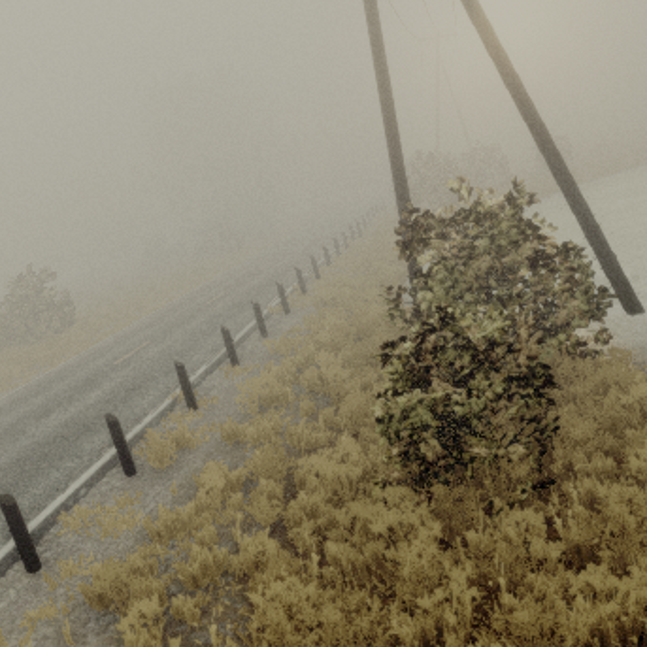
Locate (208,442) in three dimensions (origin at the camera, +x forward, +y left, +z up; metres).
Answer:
(10.04, 1.99, -2.02)

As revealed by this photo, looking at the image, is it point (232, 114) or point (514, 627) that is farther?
point (232, 114)

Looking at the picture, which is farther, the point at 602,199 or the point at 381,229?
the point at 381,229

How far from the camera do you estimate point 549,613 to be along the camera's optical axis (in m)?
4.47

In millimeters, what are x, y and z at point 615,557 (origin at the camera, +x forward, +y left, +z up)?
(5203, -2320, -1898)

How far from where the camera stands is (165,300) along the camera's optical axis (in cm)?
3035

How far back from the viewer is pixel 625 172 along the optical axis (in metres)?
34.1

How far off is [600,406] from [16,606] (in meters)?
7.24

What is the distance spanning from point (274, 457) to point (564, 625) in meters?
4.16

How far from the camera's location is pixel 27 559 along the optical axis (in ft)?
23.1

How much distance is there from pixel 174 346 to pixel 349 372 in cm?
778

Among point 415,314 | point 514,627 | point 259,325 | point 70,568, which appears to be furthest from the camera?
point 259,325

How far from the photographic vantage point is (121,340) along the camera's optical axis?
21.0 metres

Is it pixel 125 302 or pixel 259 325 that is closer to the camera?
pixel 259 325

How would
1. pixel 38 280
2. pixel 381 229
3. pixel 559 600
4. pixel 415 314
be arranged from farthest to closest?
pixel 381 229 → pixel 38 280 → pixel 415 314 → pixel 559 600

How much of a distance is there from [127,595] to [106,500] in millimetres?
3082

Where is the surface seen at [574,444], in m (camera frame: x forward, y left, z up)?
(7.12, -2.74, -1.35)

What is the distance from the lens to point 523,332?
6.11 meters

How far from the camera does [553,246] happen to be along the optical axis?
856 cm

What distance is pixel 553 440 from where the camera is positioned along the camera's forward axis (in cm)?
695
